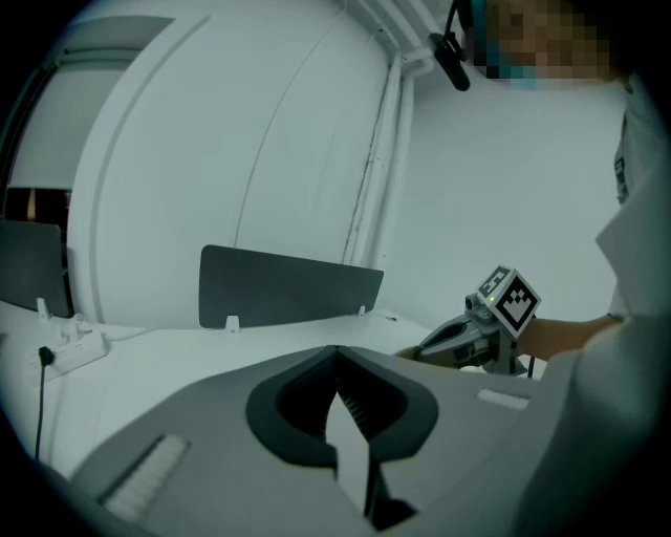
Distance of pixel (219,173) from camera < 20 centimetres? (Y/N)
N
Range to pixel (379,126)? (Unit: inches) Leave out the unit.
27.3
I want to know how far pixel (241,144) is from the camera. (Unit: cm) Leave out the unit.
38.0
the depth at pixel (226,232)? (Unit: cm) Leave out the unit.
42.9
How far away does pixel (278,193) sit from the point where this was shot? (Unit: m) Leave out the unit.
0.511
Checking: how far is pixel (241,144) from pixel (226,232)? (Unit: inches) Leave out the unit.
11.3
